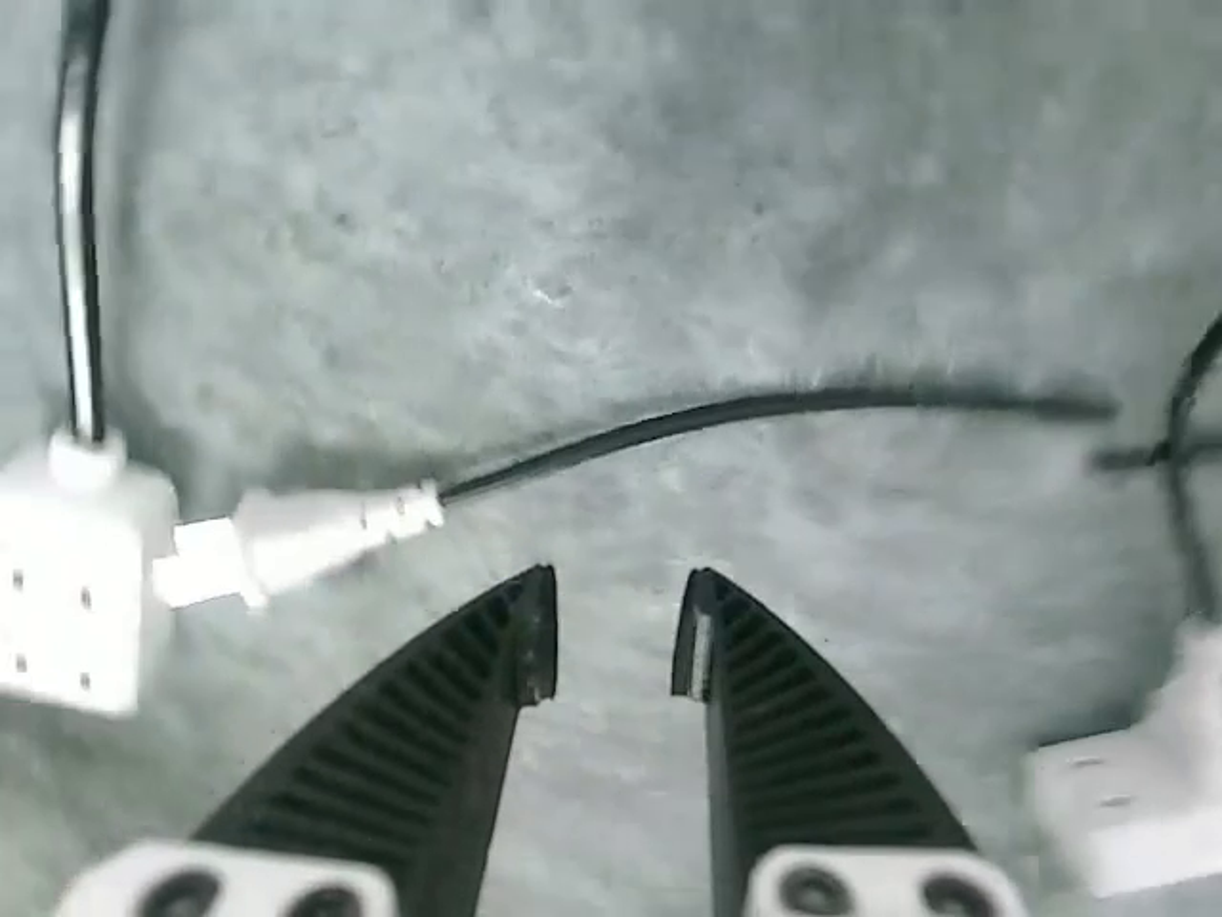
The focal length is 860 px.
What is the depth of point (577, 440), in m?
0.168
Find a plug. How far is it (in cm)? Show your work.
Pixel: (316, 537)
Opposite edges: (157, 595), (386, 489)
Span in the image = √((386 − 157)² + (595 − 489)²) = 252 px
Physical span ≈ 5.0 cm
Depth = focal length × physical span / span in the image = 860 × 5.0 / 252 = 17.1 cm
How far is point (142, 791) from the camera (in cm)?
21.6
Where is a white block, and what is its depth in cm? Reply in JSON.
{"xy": [1129, 812], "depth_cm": 18.7}
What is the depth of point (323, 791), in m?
0.085
